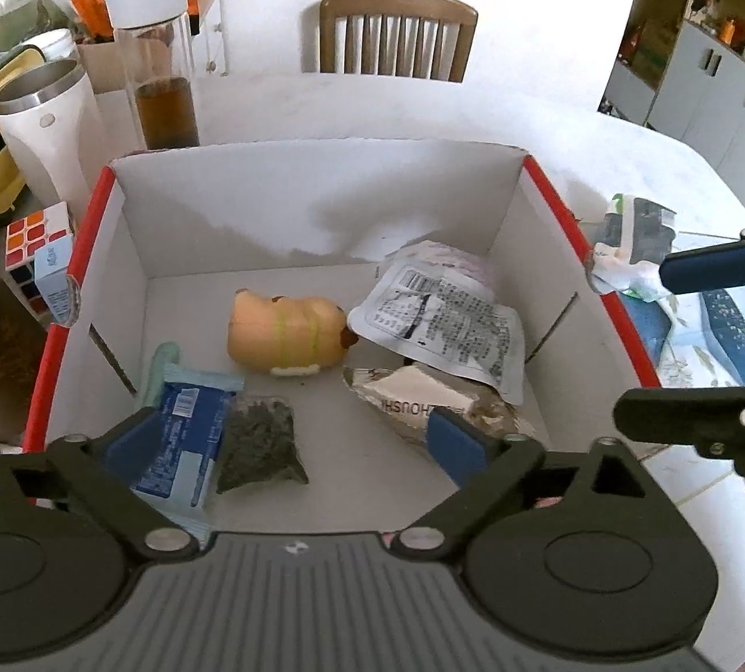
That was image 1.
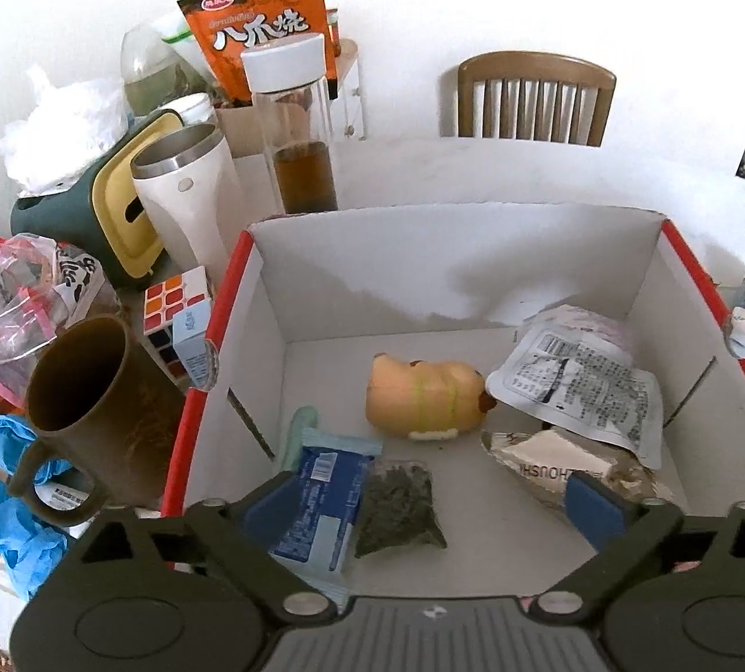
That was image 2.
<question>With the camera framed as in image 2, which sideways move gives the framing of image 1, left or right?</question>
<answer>Right.</answer>
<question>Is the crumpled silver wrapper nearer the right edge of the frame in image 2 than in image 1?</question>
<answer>Yes.</answer>
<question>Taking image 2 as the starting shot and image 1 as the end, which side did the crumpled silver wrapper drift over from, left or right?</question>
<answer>Right.</answer>
